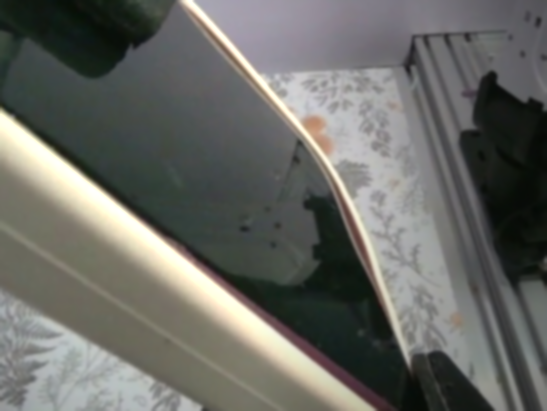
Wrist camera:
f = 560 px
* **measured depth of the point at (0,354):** 49.8 cm
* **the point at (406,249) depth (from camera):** 52.9 cm
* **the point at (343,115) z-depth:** 66.9 cm
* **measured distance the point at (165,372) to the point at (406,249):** 49.7 cm
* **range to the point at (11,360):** 49.3 cm
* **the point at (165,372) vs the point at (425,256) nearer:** the point at (165,372)
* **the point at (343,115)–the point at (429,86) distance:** 12.3 cm
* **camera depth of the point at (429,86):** 69.2 cm
